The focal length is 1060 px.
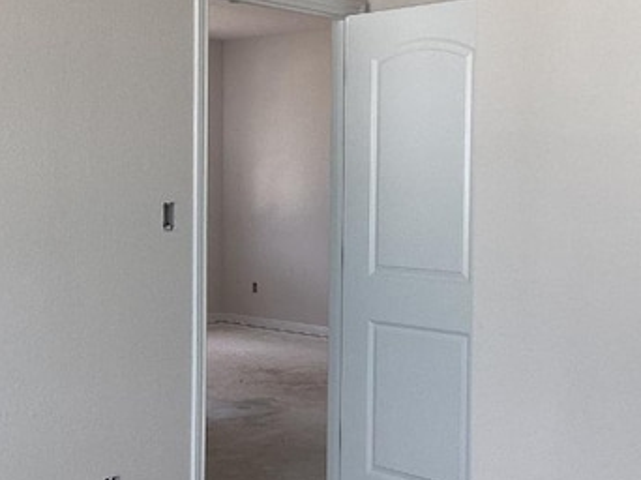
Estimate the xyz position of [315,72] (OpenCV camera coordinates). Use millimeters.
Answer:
(-42, -1540, 9717)

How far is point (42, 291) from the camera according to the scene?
3285mm

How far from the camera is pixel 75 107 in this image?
335 centimetres

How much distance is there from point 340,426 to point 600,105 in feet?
6.50

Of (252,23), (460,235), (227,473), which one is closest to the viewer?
(460,235)

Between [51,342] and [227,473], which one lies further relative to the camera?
[227,473]

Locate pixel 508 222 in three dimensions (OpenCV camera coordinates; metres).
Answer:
(0.55, -0.05, 3.07)

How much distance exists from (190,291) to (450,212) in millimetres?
985

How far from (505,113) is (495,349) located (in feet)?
2.26

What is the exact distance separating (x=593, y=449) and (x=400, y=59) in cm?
174

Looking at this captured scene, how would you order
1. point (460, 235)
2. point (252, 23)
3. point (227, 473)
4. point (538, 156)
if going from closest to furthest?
point (538, 156) < point (460, 235) < point (227, 473) < point (252, 23)

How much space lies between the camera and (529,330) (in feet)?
9.94

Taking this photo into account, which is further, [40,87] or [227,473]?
[227,473]

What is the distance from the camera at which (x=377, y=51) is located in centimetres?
411

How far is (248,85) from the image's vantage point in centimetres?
1032

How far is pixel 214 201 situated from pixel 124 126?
23.6ft

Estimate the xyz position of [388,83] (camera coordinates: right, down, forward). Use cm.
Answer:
(26, -60, 407)

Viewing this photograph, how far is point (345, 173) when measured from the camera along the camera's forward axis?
4257 millimetres

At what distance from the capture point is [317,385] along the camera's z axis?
7.35 meters

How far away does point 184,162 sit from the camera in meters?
3.68

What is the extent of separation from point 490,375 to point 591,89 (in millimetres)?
877

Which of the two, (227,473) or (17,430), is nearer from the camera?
(17,430)

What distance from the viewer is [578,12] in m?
2.90
